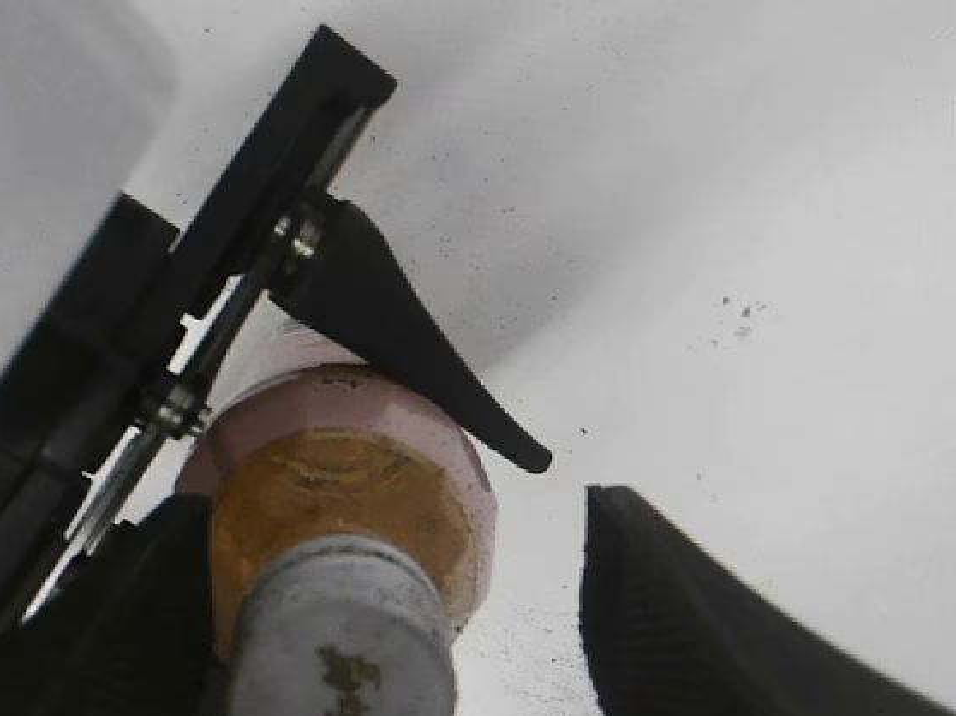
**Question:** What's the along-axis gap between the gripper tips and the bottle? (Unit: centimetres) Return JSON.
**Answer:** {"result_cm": 1.3}

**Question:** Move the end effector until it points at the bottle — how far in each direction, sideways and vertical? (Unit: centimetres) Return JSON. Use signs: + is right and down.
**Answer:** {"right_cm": -0.8, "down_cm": -0.2}

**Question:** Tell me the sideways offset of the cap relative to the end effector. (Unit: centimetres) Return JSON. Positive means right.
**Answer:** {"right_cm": -0.7}

